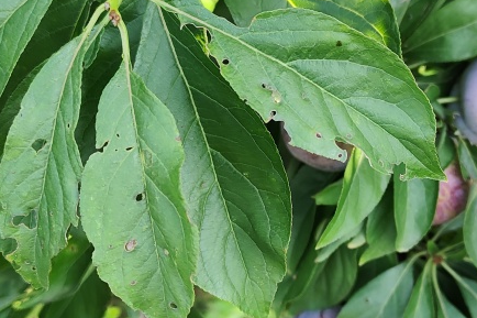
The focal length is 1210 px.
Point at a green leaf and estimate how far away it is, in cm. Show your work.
Location: (220, 170)
Endpoints: (154, 4), (266, 315)
Size in the image = √((266 − 154)² + (315 − 4)²) = 331 px
Real size ≈ 10.9 cm
Distance = focal length × real size / size in the image = 1210 × 10.9 / 331 = 39.8 cm
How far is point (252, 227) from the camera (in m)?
0.402
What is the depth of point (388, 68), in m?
0.377
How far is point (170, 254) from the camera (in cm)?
37.5
